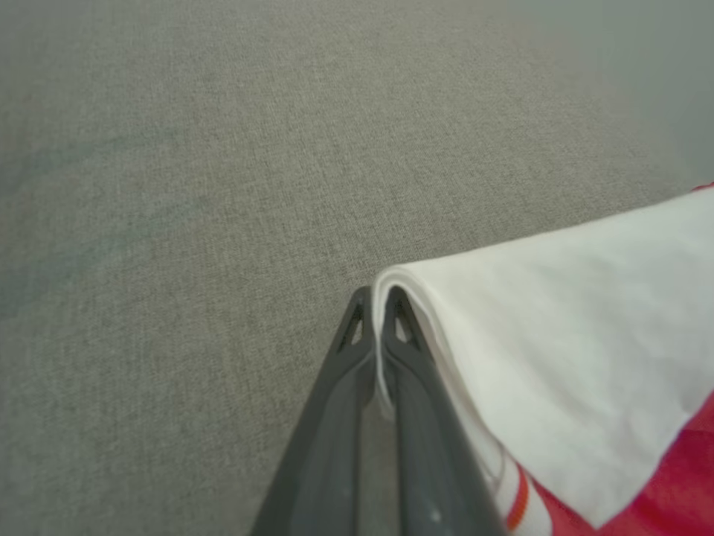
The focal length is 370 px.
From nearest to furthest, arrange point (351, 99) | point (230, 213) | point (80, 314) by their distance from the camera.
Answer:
1. point (80, 314)
2. point (230, 213)
3. point (351, 99)

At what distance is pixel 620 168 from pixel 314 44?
0.690 feet

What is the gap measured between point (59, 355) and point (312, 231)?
102 mm

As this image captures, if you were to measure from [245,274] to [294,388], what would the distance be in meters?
0.049

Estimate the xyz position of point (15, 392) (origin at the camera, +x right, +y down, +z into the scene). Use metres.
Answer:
(-0.114, 0.042, 0.120)

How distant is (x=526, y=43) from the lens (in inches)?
11.92

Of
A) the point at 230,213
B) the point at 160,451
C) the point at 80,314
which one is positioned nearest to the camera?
the point at 160,451

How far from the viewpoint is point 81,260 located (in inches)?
5.71

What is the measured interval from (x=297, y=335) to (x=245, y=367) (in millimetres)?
21

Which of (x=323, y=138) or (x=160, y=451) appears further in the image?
(x=323, y=138)

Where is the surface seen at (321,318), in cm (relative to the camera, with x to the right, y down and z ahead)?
(-1.3, 1.9, 13.9)

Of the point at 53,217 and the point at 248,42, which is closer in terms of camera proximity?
the point at 53,217

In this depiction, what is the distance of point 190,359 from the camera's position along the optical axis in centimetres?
12.8

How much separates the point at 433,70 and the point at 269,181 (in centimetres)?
14.8

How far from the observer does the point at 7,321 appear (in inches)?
5.18

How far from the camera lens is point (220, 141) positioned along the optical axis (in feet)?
0.595

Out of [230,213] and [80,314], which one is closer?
[80,314]

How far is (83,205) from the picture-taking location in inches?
6.20

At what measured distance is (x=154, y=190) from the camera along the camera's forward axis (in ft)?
0.536

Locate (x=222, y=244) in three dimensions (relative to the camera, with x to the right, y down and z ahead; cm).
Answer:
(-5.5, -1.0, 15.2)

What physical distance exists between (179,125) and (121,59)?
7.2 centimetres

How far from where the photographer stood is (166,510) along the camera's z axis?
106mm

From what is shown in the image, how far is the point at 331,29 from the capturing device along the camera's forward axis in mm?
253
